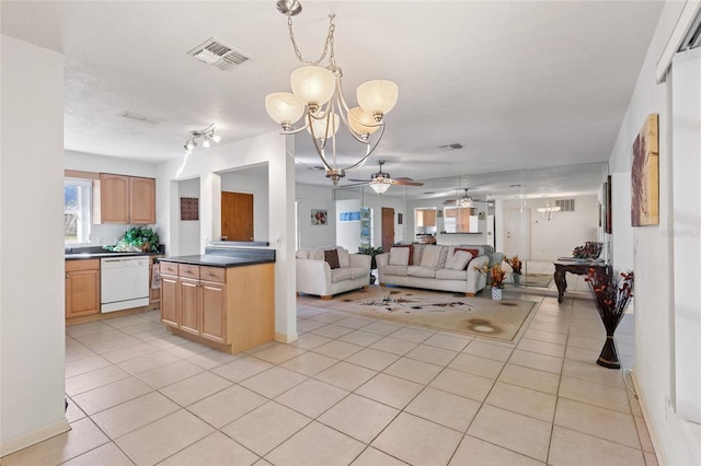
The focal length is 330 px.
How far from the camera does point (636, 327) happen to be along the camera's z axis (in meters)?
2.66

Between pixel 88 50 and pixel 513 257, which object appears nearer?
pixel 88 50

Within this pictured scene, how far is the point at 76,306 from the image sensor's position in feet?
14.6

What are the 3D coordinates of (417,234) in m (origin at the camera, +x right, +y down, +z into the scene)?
(1.68, 0.04, 8.29)

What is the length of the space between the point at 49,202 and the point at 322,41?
78.9 inches

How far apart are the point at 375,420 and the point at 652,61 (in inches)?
113

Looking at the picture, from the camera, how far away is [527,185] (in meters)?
6.80

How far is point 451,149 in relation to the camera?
4941 mm

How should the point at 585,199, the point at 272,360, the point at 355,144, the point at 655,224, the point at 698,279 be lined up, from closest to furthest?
the point at 698,279 < the point at 655,224 < the point at 272,360 < the point at 355,144 < the point at 585,199

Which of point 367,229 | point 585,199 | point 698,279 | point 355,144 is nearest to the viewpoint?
point 698,279

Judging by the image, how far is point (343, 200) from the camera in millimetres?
9508

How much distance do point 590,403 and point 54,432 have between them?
3571 mm

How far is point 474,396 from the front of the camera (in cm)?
247

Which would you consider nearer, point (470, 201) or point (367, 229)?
point (470, 201)

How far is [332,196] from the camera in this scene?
30.7 feet

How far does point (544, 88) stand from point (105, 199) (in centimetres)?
597

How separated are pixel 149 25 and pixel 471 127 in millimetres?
3231

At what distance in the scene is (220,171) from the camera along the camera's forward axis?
14.9 feet

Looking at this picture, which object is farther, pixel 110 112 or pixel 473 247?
pixel 473 247

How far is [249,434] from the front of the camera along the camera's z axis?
6.68 ft

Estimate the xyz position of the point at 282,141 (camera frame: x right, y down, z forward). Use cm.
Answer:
(-77, -103, 375)

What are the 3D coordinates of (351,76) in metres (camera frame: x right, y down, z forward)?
(0.00, -1.18, 2.50)

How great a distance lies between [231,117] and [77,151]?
10.2ft
